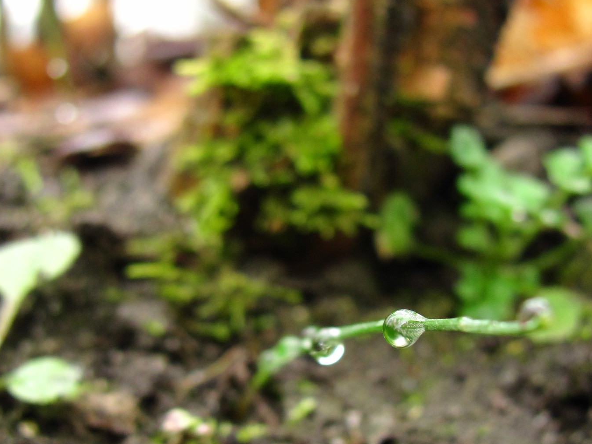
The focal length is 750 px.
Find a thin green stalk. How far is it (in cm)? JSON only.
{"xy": [433, 324], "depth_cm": 7.6}
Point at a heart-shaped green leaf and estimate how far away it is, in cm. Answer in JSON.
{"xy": [29, 263], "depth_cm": 11.6}
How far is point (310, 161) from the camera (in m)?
0.136
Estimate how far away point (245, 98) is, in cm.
14.0
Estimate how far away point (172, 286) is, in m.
0.138
